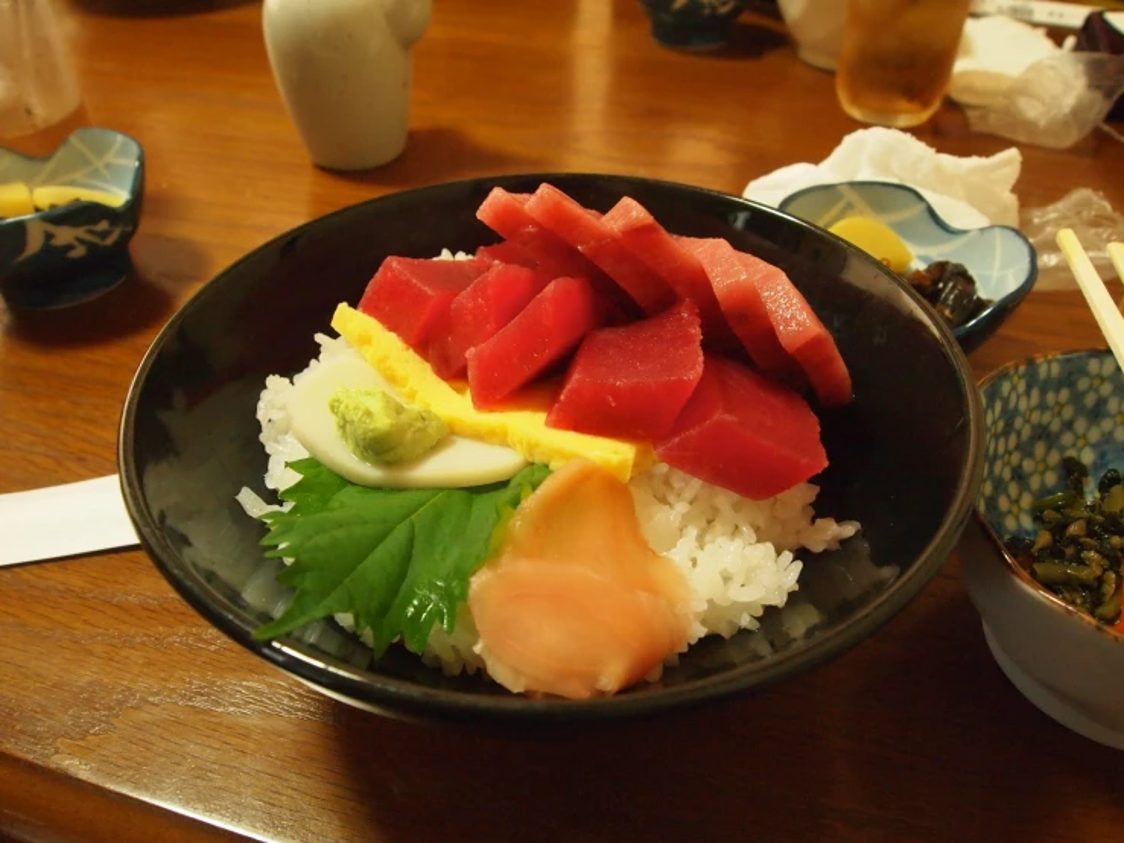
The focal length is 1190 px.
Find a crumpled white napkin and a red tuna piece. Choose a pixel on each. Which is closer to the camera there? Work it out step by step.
Crumpled white napkin: pixel (913, 169), depth: about 45.0 cm
Red tuna piece: pixel (744, 432), depth: about 27.8 cm
Depths: 27.8 < 45.0
Answer: red tuna piece
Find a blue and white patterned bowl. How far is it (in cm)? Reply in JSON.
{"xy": [933, 242], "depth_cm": 41.1}
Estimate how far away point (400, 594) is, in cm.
25.9
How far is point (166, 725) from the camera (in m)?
0.28
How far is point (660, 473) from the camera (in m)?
0.30
